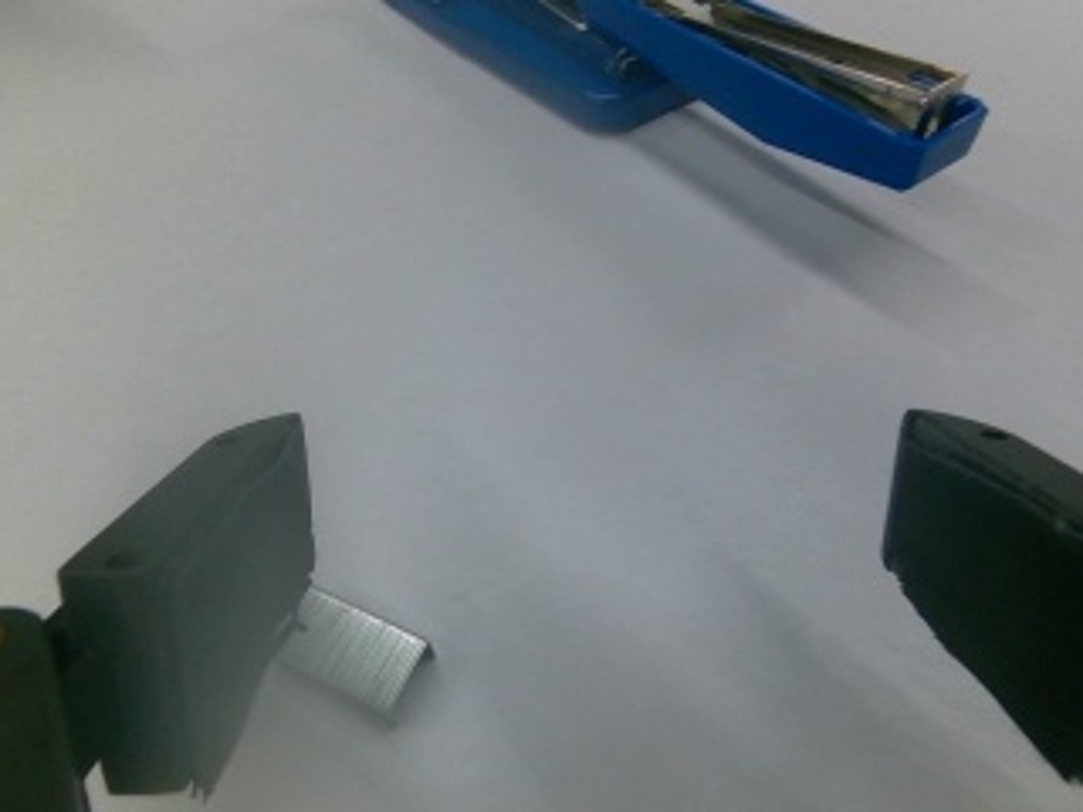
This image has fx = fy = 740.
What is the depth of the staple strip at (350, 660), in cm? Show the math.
Real size ≈ 1.2 cm
Edges: (337, 687), (371, 618)
Apparent size = √((371 − 337)² + (687 − 618)²) = 77 px
Distance = focal length × real size / apparent size = 740 × 1.2 / 77 = 11.5 cm
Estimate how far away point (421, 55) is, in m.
0.243
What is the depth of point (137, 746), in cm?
6.4
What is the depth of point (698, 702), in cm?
11.8
